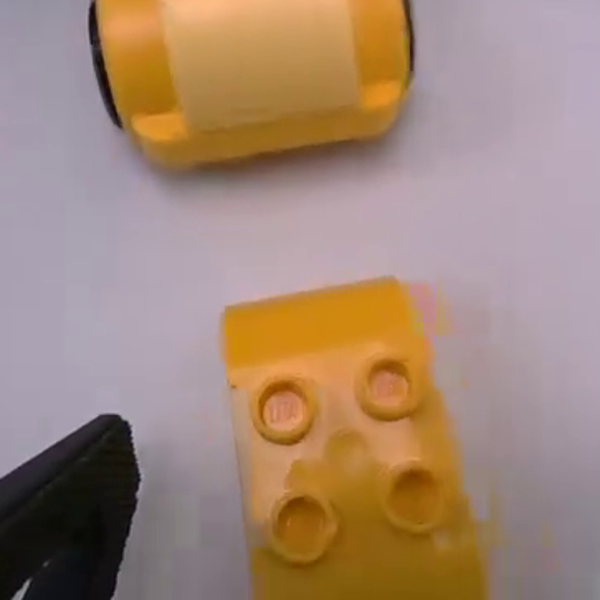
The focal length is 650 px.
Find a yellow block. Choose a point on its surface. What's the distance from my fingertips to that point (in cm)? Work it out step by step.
Where the fingertips would meet: pixel (390, 448), depth ≈ 9.5 cm
Yellow block: pixel (356, 504), depth ≈ 9.1 cm
Forward = object depth − fingertip depth = 9.1 − 9.5 = -0.4 cm
Right of the fingertips ≈ -0.5 cm
Down from the fingertips ≈ 0.6 cm
Distance = √(forward² + right² + down²) = √((-0.4)² + (-0.5)² + 0.6²) = 0.9 cm
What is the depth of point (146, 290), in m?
0.13
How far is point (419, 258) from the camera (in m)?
0.13
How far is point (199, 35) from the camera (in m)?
0.11
